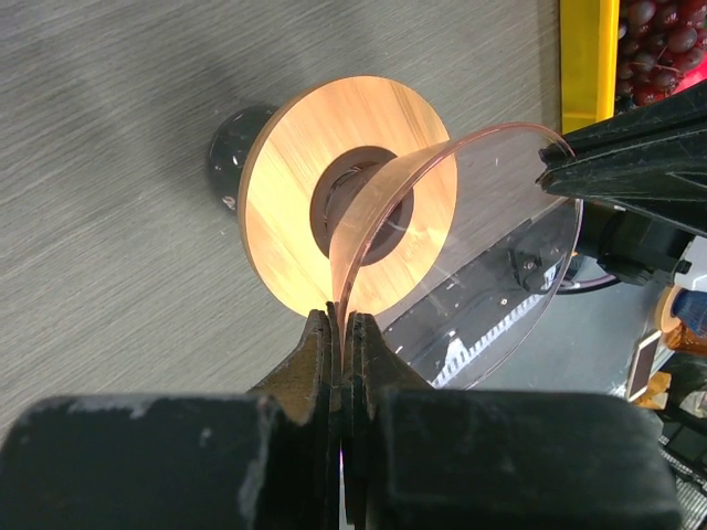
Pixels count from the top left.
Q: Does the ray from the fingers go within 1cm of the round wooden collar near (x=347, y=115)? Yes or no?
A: No.
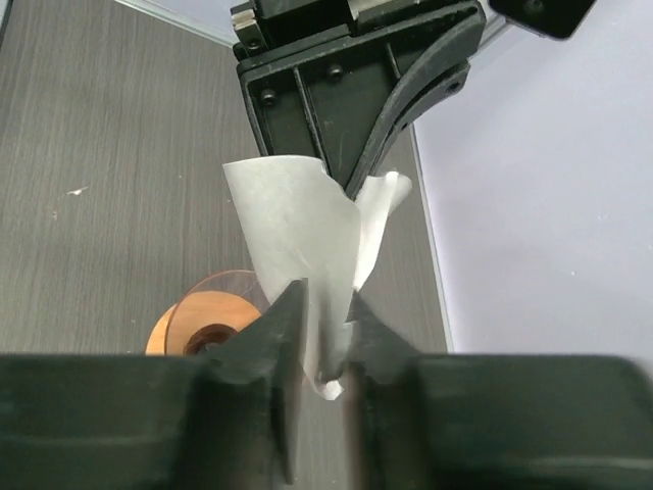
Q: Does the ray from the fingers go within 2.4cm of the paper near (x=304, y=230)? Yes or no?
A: Yes.
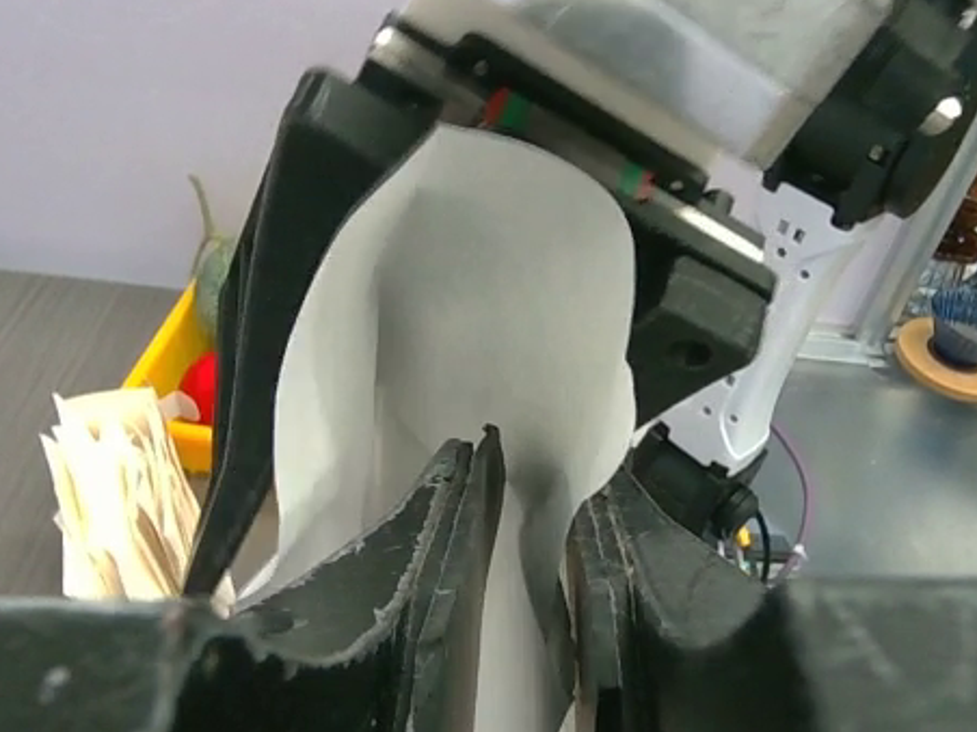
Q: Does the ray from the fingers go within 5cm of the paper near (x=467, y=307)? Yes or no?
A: Yes.
